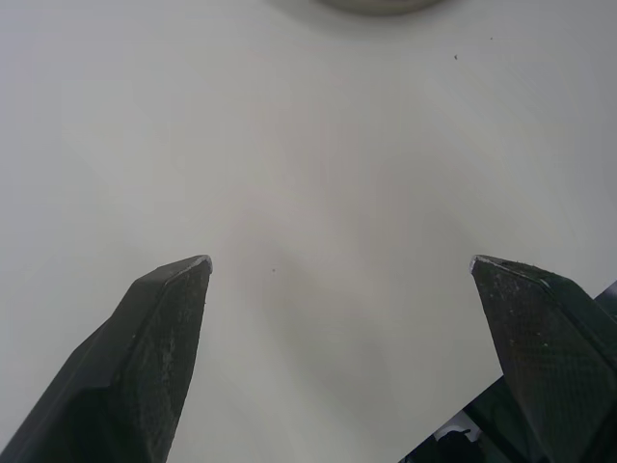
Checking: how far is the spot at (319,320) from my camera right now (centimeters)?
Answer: ~16.8 centimeters.
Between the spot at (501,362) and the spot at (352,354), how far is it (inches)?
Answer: ~3.4 inches.
